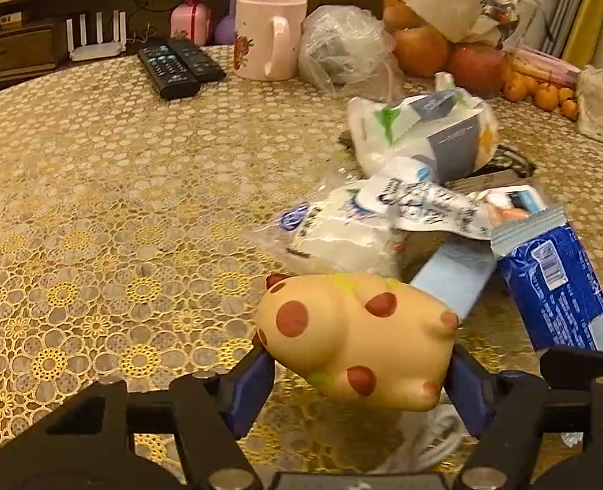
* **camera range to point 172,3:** 1574 mm
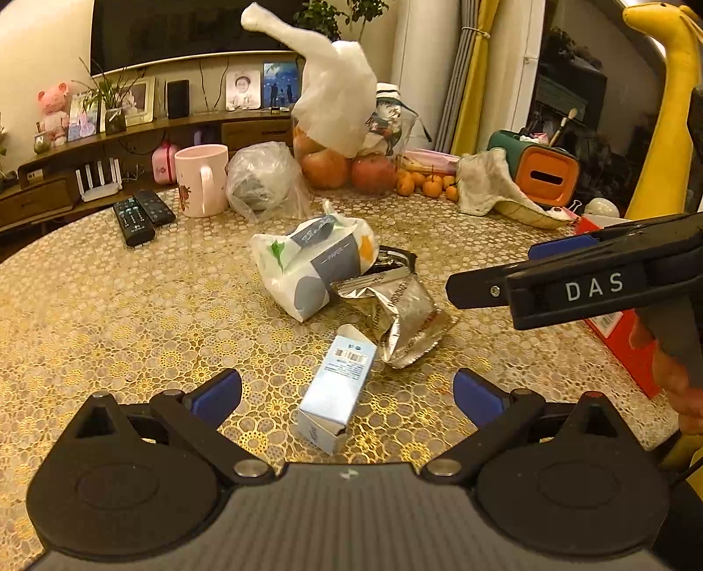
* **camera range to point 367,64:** 380 mm
